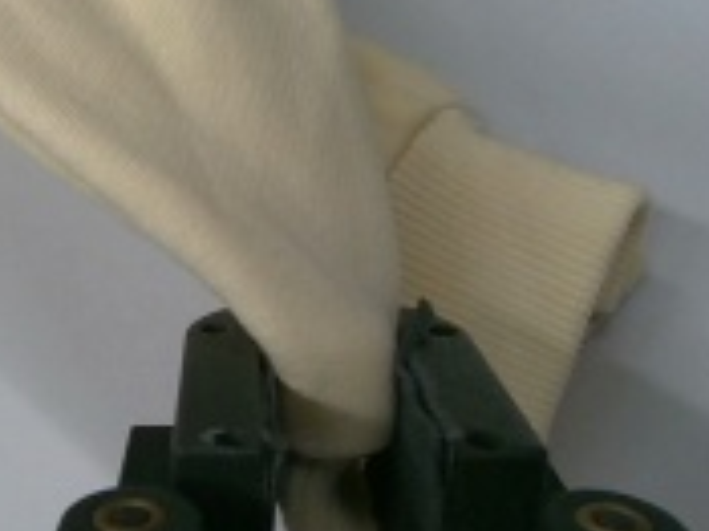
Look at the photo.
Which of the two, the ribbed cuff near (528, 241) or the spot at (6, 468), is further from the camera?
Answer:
the spot at (6, 468)
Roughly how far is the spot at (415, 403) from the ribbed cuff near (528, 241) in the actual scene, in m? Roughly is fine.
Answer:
0.04 m
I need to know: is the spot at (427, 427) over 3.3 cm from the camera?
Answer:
yep
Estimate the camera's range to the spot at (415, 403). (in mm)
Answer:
83 mm
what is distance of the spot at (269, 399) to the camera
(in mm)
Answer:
84 mm
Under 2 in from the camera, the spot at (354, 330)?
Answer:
nope
